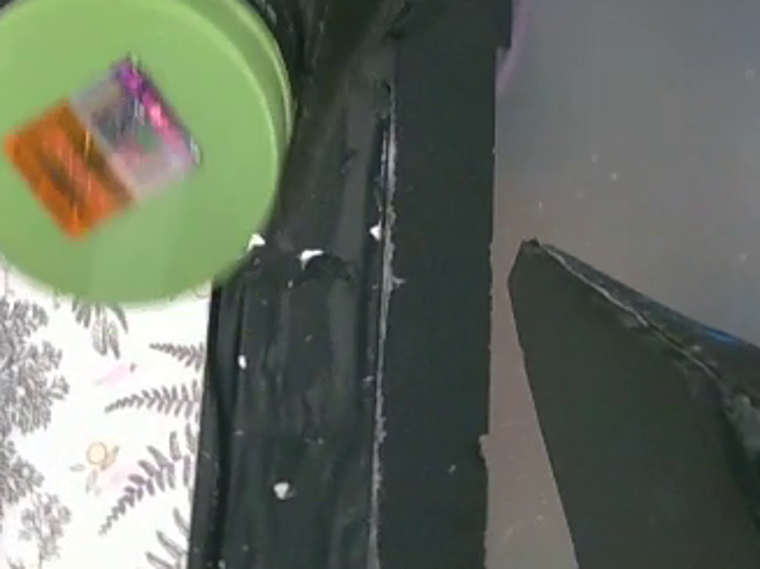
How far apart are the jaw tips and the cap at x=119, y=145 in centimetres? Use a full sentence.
From the end effector fingertips to the cap at x=119, y=145 it is 3.4 cm.
